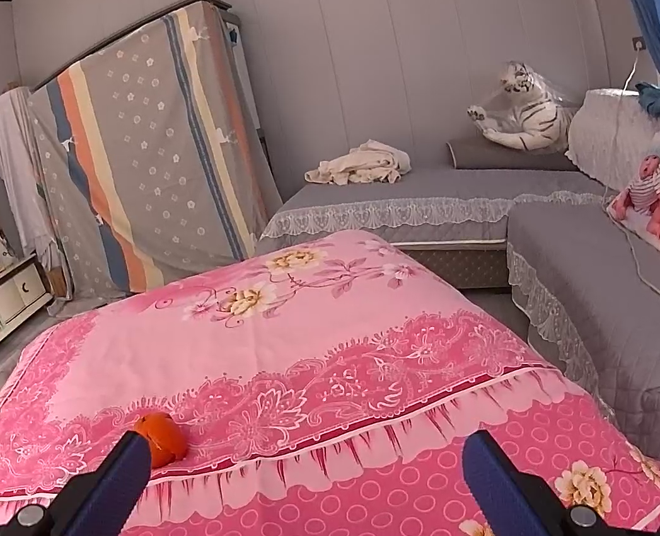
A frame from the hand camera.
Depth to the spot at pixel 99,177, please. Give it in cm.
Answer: 207.6 centimeters
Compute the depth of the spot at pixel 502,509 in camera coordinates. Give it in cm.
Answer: 7.2 centimeters
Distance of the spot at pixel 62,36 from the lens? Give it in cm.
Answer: 211.4 centimeters
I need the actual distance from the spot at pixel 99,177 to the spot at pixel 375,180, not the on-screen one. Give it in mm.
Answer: 1662 millimeters
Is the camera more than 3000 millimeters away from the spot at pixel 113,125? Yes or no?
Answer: No
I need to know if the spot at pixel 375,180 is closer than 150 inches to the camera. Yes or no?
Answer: Yes
